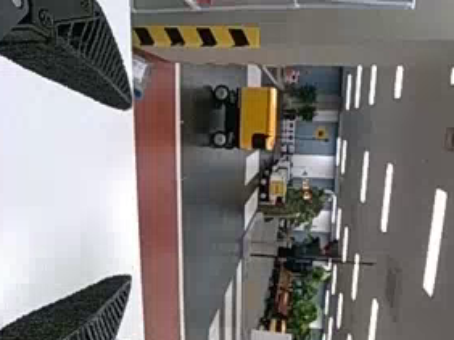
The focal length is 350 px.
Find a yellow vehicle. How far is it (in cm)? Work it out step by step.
Pixel: (245, 116)
Edges: (243, 149), (245, 87)
Apparent span = sqrt((245 - 243)**2 + (149 - 87)**2) = 62 px
True span ~ 70.8 cm
Depth = focal length * true span / apparent span = 350 * 70.8 / 62 = 399.7 cm
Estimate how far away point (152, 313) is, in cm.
272.9
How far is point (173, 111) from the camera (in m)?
2.96
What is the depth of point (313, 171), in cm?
1154.7
